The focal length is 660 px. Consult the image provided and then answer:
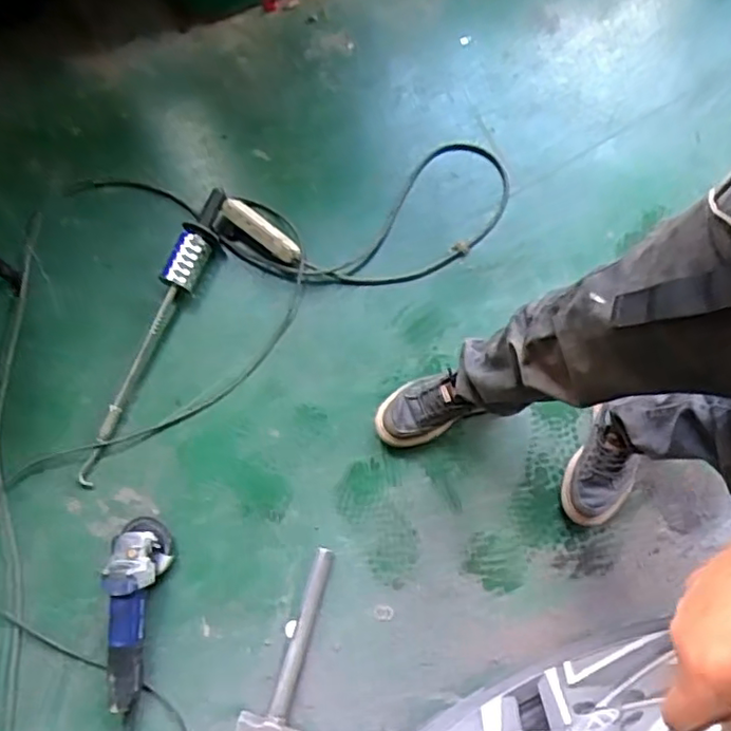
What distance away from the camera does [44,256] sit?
1.22 metres

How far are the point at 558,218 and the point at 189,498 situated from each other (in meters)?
0.90

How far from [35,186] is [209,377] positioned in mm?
491

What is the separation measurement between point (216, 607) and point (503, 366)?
0.64 meters

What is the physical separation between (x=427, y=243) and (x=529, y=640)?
74.6cm

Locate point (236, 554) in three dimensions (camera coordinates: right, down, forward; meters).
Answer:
(-0.225, 0.328, 1.143)

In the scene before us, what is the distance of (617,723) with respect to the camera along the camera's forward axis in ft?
2.46

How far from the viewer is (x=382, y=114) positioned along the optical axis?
135.2 cm

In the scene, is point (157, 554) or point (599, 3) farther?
point (599, 3)

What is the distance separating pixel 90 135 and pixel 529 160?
90.5 centimetres

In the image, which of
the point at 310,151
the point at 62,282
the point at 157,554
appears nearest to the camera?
the point at 157,554

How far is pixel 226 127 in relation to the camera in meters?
1.31

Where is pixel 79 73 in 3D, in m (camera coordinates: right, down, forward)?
(-0.580, -0.593, 1.335)

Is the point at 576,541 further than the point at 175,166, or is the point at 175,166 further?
the point at 175,166

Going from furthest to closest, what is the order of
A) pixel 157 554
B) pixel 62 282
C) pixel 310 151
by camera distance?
pixel 310 151 → pixel 62 282 → pixel 157 554

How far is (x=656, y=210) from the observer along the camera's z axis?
52.03 inches

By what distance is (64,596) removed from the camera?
1120 millimetres

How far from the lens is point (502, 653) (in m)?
1.11

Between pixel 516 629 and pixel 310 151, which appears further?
pixel 310 151

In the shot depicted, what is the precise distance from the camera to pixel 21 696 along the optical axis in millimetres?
1084

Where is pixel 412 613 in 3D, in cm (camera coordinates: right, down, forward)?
(8.0, 41.9, 111.1)

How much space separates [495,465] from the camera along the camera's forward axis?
1.19 metres

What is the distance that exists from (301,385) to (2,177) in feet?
2.19
